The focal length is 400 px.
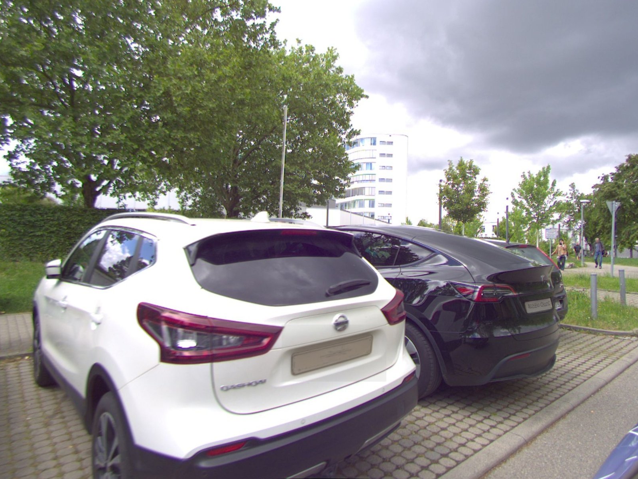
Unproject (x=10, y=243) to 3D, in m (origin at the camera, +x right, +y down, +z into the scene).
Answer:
(-8.29, 0.10, 10.77)

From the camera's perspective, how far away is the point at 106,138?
10437 mm

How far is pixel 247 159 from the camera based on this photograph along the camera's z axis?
28737mm

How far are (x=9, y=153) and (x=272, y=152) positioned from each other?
1399 cm

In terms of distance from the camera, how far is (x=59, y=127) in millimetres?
10872

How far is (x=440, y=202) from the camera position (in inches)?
791

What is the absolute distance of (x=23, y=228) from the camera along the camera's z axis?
35.5ft

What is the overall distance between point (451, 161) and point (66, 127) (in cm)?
1608

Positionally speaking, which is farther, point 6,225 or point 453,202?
point 453,202

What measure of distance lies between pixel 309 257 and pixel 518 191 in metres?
27.7

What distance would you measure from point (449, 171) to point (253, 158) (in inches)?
571

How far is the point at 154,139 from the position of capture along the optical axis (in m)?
11.6

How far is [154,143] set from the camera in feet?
38.0

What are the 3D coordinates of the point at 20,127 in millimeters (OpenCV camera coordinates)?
(-8716, -3157, 11666)

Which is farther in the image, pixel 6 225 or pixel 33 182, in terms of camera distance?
pixel 33 182

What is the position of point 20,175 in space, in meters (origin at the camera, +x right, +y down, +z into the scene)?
(-10.21, -2.12, 13.68)

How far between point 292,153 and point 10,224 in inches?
575

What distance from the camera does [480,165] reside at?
19500mm

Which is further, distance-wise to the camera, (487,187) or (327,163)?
(327,163)

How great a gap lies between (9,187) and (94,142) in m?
4.66

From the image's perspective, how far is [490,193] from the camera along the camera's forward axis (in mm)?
19642

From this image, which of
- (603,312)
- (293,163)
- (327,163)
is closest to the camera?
(603,312)

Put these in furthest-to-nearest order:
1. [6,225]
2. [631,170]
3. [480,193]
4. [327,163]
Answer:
1. [631,170]
2. [327,163]
3. [480,193]
4. [6,225]
